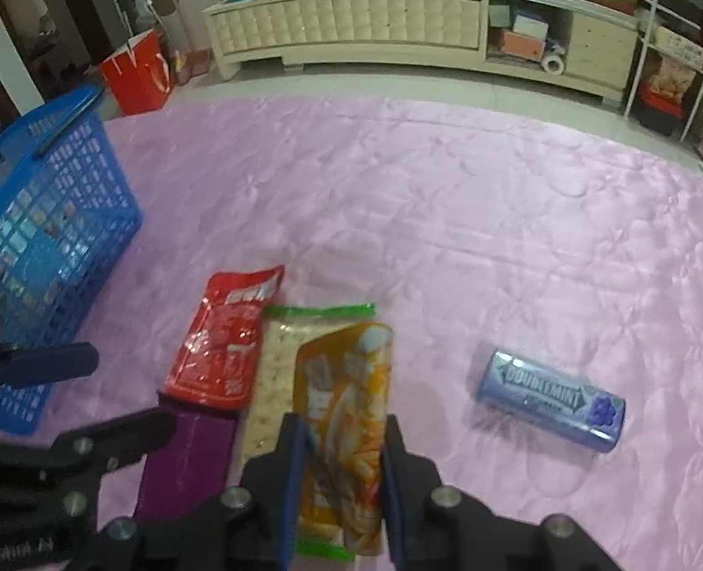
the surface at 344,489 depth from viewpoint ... 3.8 in
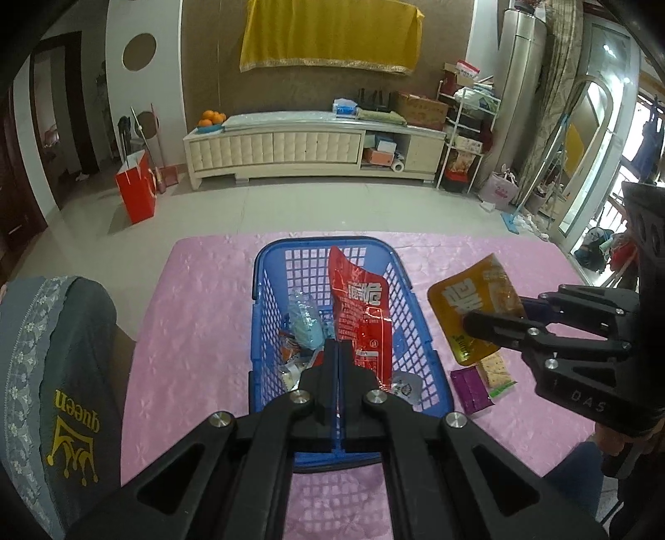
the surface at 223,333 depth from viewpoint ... 13.8 in
